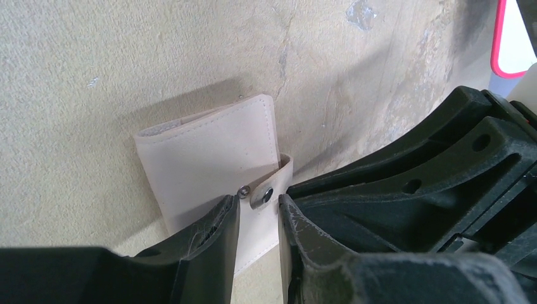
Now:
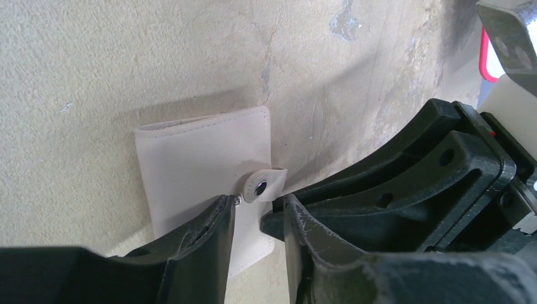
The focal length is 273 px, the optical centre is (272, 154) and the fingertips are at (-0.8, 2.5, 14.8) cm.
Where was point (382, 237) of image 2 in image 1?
[405, 225]
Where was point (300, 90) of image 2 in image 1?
[315, 78]
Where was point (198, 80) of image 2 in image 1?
[219, 61]
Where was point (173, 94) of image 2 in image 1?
[193, 74]
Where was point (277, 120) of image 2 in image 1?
[292, 106]
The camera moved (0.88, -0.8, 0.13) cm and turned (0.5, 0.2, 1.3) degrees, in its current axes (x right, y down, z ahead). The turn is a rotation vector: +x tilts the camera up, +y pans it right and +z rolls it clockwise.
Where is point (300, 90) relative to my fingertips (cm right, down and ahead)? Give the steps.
Same point in image 1: (315, 78)
Lens distortion: small
Without the rotation = (315, 78) rotated by (-0.5, -0.2, -1.3) degrees = (312, 80)
Parallax in x = 312 - 300 = 12 px
Pixels from centre = 312 - 272 = 40 px
Depth = (focal length · move right - pixels from centre · move ahead) / parallax = (273 · 0.88 - 40 · 0.13) / 12 = (240.24 - 5.2) / 12 = 235.04 / 12 = 19.6 cm
Right of the camera = (x - centre x) · depth / focal length = (300 - 272) · 19.6 / 273 = 2.0 cm
Down from the camera = (y - centre y) · depth / focal length = (90 - 154) · 19.6 / 273 = -4.6 cm
From the fingertips = (right, down, depth) - fingertips = (2.0, -4.6, 19.6) - (-0.8, 2.5, 14.8) = (2.8, -7.1, 4.8) cm
Between the fingers? no
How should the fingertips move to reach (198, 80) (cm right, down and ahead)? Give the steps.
Same point in image 1: (219, 61)
Lens distortion: small
Without the rotation = (219, 61) rotated by (-0.5, -0.2, -1.3) degrees = (216, 65)
Parallax in x = 216 - 198 = 18 px
Pixels from centre = 216 - 272 = -56 px
Depth = (focal length · move right - pixels from centre · move ahead) / parallax = (273 · 0.88 - (-56) · 0.13) / 18 = (240.24 - (-7.28)) / 18 = 247.52 / 18 = 13.8 cm
Right of the camera = (x - centre x) · depth / focal length = (198 - 272) · 13.8 / 273 = -3.7 cm
Down from the camera = (y - centre y) · depth / focal length = (80 - 154) · 13.8 / 273 = -3.7 cm
From the fingertips = (right, down, depth) - fingertips = (-3.7, -3.7, 13.8) - (-0.8, 2.5, 14.8) = (-2.9, -6.2, -1.0) cm
Between the fingers? no
